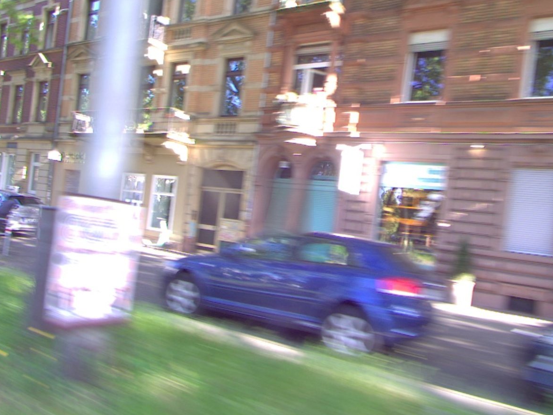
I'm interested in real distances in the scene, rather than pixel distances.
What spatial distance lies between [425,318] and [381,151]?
936 centimetres

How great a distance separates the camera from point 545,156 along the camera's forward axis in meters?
11.3

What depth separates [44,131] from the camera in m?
24.8

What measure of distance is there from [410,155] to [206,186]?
27.6 feet

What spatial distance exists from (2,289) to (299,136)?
1030 centimetres

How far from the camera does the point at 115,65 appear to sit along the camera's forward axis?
3628 mm

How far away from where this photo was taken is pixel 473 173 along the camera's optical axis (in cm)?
1227

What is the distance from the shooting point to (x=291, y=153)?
15.8m

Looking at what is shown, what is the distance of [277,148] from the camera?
15965mm

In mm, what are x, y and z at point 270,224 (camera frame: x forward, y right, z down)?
(16966, -174, 606)

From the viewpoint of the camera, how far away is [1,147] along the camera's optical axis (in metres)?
27.4

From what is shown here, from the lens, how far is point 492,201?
11.9 meters

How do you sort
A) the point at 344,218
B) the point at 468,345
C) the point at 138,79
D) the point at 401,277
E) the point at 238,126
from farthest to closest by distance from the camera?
1. the point at 238,126
2. the point at 344,218
3. the point at 468,345
4. the point at 401,277
5. the point at 138,79

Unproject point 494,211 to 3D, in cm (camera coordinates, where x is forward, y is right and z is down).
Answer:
(1185, 572, 10)

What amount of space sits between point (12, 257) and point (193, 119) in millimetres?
8678

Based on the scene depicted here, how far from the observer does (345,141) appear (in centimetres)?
1460

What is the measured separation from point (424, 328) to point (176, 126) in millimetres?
15850

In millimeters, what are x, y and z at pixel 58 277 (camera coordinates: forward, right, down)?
(3307, -1481, 467)

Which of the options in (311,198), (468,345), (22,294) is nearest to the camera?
(22,294)

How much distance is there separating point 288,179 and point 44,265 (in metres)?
13.4

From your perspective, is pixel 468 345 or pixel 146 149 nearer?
pixel 468 345

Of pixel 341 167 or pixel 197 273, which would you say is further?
pixel 341 167

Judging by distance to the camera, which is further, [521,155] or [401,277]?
[521,155]
